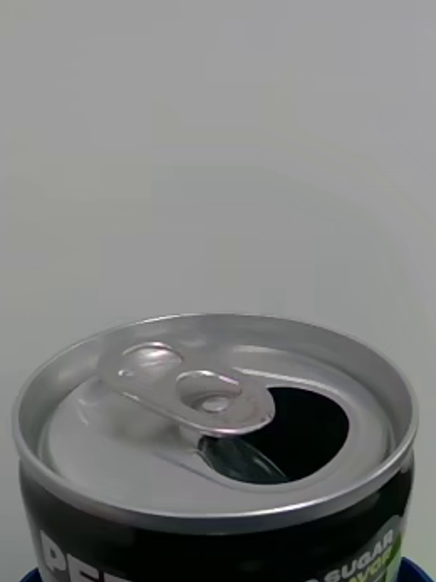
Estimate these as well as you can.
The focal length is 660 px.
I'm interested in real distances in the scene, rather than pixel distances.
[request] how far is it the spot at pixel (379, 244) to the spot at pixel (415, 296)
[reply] 3.5 cm
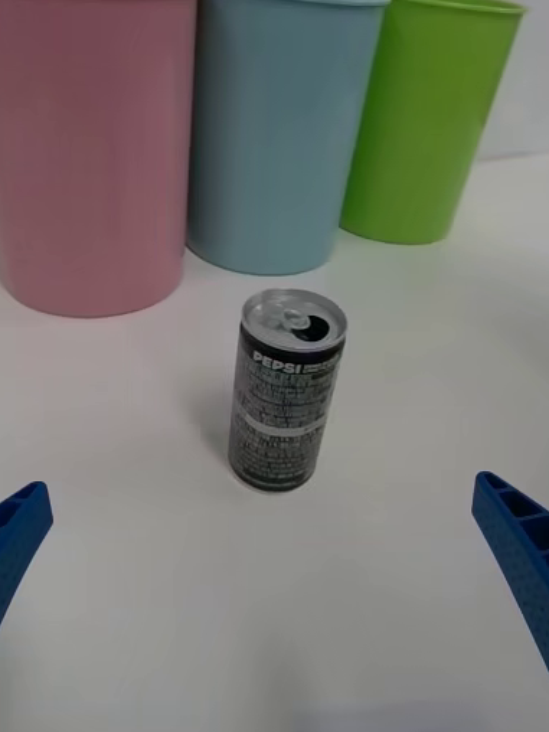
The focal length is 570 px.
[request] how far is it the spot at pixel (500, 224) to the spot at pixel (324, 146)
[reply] 31.1 cm
